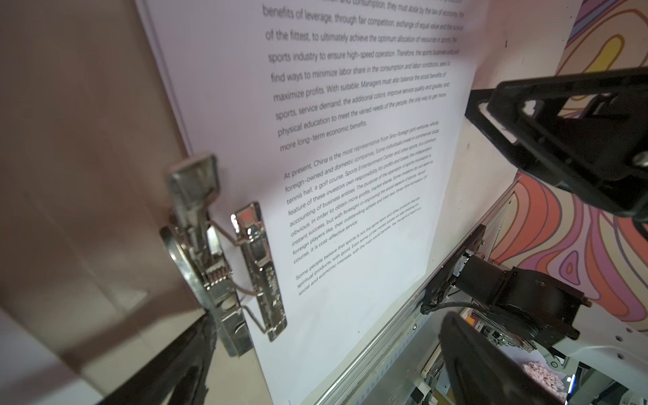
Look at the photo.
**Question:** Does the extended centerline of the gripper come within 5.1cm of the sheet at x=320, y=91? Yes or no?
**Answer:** No.

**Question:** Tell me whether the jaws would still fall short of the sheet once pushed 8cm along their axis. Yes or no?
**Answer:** No.

